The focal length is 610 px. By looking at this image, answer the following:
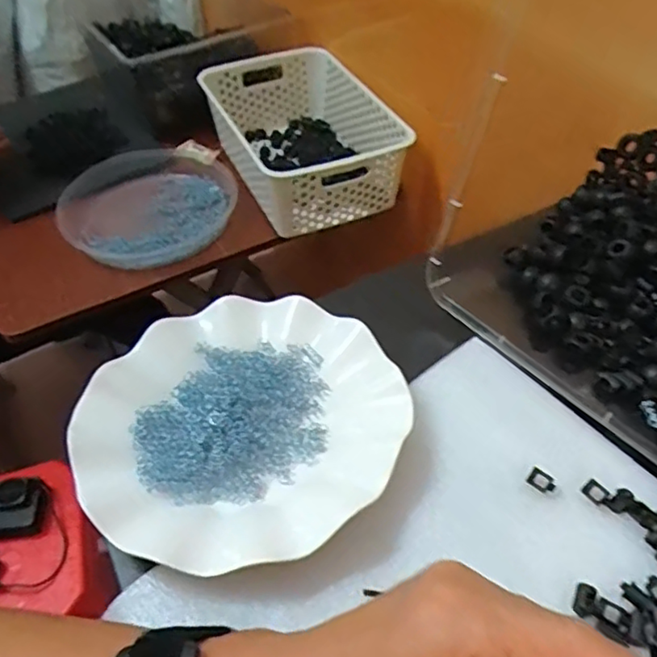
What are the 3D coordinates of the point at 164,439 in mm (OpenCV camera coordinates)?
(-94, 64, 347)

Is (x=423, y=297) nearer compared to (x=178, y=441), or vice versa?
(x=178, y=441)

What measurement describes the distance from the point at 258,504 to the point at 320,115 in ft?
2.615

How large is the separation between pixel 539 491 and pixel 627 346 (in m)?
0.117

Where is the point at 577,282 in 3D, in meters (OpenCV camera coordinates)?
(0.164, -0.031, 0.399)

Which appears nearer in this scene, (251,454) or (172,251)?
(251,454)

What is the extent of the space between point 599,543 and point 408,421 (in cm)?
11.3

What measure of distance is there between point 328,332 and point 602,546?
195 millimetres

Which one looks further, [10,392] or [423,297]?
[10,392]

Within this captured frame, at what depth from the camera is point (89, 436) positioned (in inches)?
13.39

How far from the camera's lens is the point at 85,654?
25.3 cm

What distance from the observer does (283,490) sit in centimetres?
33.0

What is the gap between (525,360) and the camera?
38.6cm

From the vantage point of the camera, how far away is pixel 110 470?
0.332 m

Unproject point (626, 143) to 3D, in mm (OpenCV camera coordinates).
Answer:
(209, -130, 425)

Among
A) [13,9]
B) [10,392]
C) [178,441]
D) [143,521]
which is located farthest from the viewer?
[13,9]

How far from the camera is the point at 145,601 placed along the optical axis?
0.979 ft

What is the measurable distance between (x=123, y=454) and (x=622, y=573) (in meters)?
0.267

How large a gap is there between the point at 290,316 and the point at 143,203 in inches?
22.35

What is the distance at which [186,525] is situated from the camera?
311 millimetres

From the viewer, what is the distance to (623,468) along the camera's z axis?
33.7 cm

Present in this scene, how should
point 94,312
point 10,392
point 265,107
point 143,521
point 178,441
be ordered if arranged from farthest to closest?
point 10,392 → point 265,107 → point 94,312 → point 178,441 → point 143,521

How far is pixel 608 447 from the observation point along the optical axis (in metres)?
0.348
